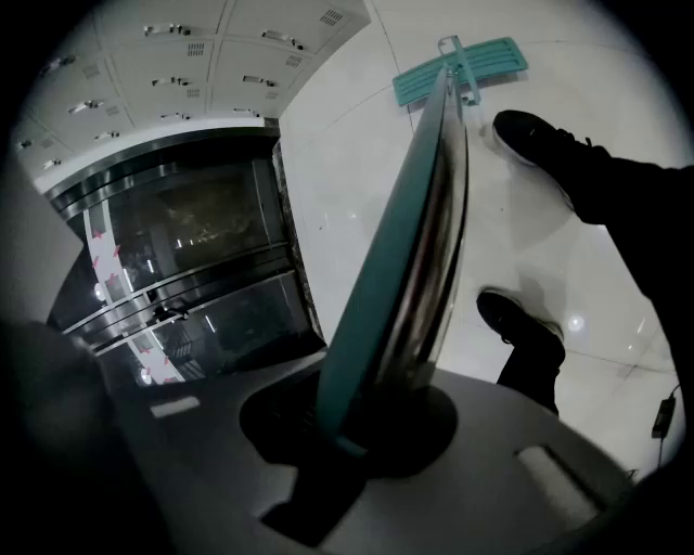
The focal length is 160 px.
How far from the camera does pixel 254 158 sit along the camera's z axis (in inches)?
35.66

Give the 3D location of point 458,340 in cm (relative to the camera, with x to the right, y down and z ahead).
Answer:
(35.4, 21.8, 45.0)

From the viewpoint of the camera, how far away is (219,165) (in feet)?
2.576

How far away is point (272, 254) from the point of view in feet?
3.589

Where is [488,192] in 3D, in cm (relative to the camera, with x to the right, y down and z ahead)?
(33.3, -19.3, 29.5)

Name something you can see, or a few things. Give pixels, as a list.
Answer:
- handle (424, 250)

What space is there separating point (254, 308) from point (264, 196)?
0.782 m

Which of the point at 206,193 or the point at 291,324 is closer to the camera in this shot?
the point at 206,193

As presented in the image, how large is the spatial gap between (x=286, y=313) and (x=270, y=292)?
0.213 meters

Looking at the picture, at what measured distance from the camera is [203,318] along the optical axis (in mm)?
842

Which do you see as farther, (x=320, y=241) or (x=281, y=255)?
(x=281, y=255)

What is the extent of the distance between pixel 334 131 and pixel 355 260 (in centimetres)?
54.8

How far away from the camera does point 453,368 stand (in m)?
0.475

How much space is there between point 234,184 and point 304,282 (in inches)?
32.07

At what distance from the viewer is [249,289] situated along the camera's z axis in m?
1.018

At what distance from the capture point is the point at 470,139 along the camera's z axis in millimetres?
274

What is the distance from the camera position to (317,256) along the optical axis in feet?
2.867

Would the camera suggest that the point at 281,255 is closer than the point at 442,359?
No
